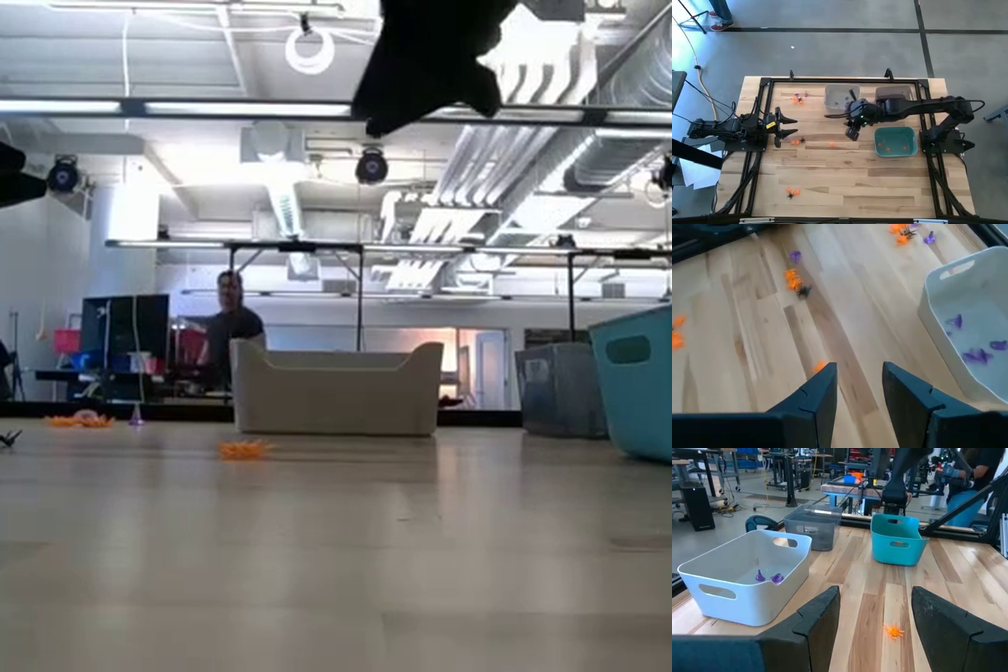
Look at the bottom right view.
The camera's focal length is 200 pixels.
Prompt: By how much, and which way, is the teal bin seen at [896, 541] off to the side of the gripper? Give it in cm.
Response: 7.6 cm right to line up with the teal bin seen at [896, 541].

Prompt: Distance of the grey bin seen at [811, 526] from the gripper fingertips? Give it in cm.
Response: I estimate 44.6 cm.

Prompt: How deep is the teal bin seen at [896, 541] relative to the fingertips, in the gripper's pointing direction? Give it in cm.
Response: About 37.2 cm along the axis.

